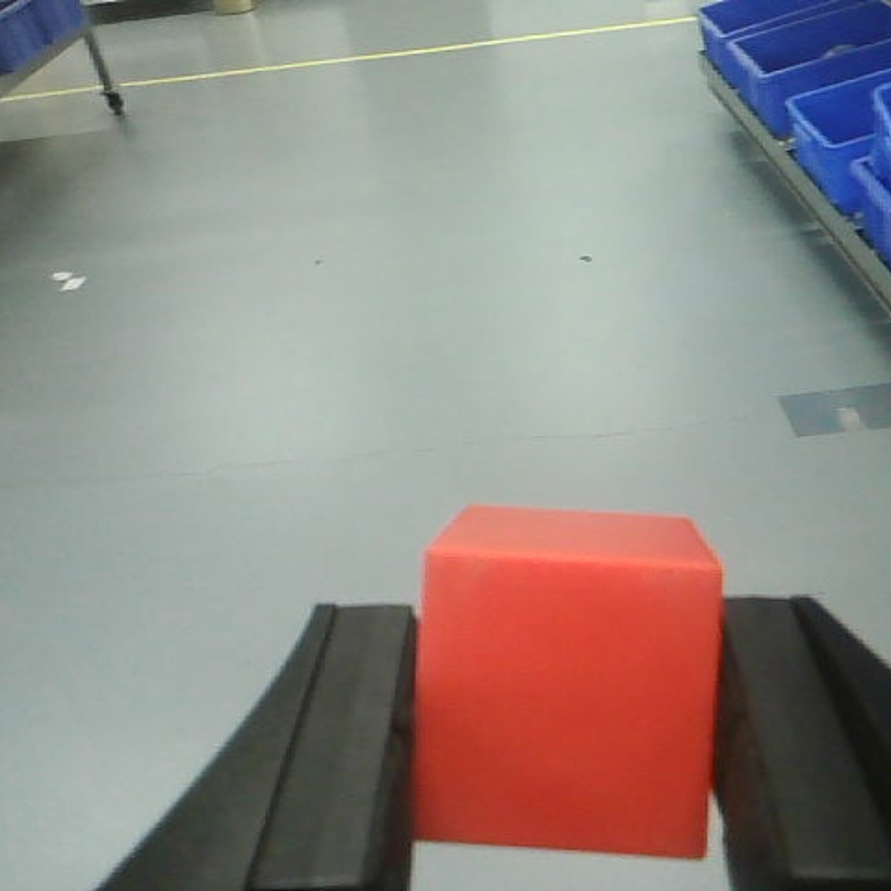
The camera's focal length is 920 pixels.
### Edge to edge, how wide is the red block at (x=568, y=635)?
The red block at (x=568, y=635) measures 3.6 centimetres across.

